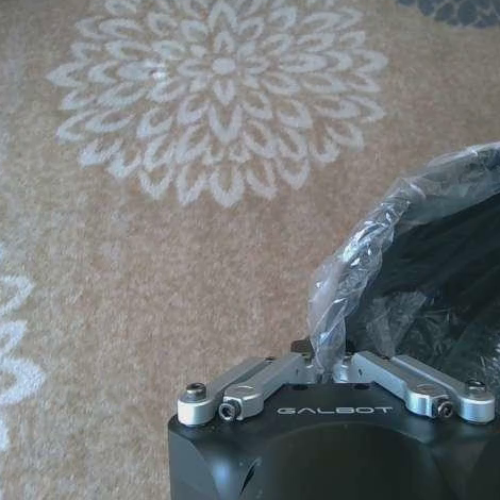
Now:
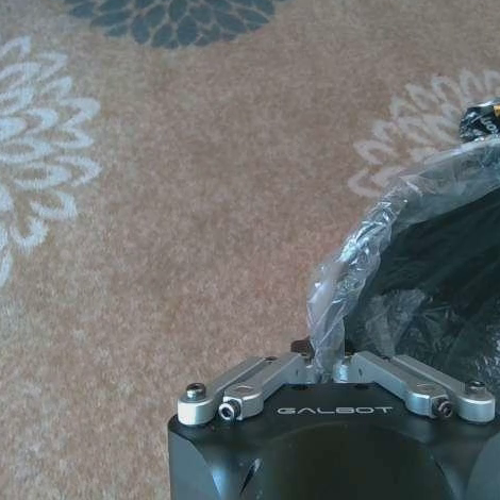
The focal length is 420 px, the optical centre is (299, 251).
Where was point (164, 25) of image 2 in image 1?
[447, 3]
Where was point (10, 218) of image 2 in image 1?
[309, 135]
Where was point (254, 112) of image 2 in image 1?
out of view
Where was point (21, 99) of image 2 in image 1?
[324, 41]
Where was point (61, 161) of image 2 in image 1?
[352, 99]
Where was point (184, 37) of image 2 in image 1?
[464, 18]
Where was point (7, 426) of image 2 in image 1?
[297, 298]
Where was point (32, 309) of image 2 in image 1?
[322, 212]
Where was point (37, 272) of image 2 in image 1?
[328, 184]
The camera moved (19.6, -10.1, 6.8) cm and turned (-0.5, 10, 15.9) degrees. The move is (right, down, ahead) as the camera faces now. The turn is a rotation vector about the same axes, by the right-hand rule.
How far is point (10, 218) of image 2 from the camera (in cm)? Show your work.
Same point in image 1: (309, 135)
Lens distortion: small
Corrected for the turn = (309, 135) rotated by (0.5, -10, -15.9) degrees = (202, 141)
Parallax in x = 202 - 10 = 192 px
Pixels from centre = 202 - 299 = -97 px
Depth = (focal length * move right - pixels from centre * move ahead) / parallax = (420 * 19.6 - (-97) * 6.8) / 192 = (8232 - (-659.6)) / 192 = 8891.6 / 192 = 46.3 cm
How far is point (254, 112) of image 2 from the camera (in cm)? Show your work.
Same point in image 1: out of view, so can't triangulate
Depth by eye: about 54.9 cm
